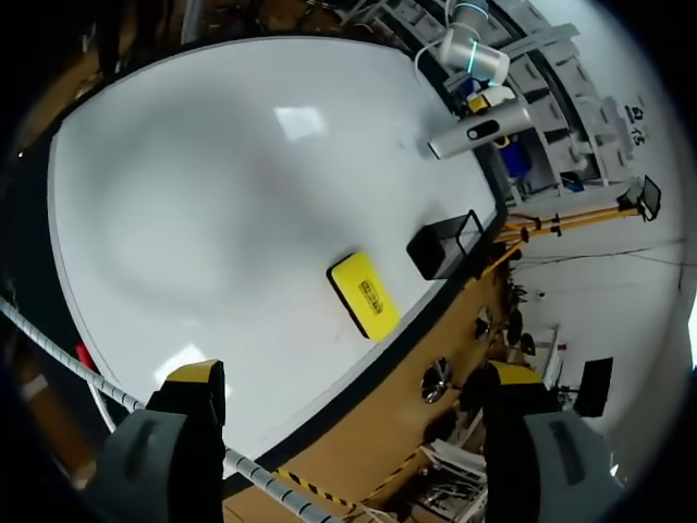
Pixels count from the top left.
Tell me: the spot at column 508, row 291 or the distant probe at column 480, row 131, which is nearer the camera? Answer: distant probe at column 480, row 131
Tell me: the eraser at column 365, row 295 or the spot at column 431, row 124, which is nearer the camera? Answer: eraser at column 365, row 295
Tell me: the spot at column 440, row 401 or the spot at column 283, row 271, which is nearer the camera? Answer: spot at column 283, row 271
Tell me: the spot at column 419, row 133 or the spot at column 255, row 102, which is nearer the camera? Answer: spot at column 255, row 102
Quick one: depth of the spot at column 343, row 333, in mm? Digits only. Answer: 281
